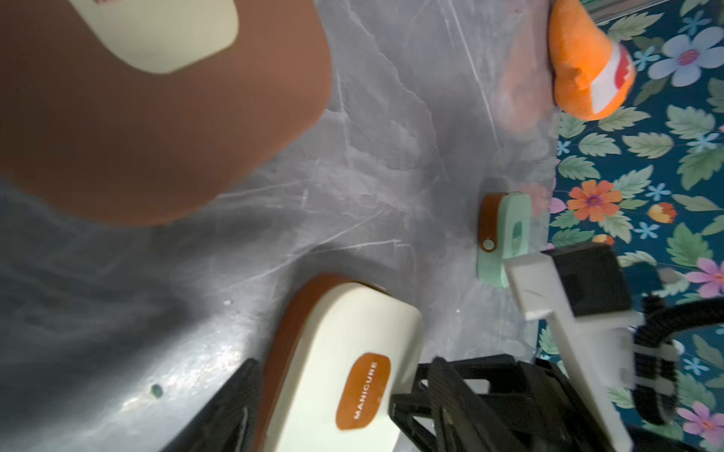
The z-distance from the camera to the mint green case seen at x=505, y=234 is 0.291 m.
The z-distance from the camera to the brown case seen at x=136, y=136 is 0.068 m.
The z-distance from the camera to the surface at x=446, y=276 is 0.258 m.
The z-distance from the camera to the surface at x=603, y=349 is 0.119 m.
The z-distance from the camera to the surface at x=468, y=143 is 0.263 m.
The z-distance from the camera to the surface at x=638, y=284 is 0.535 m.
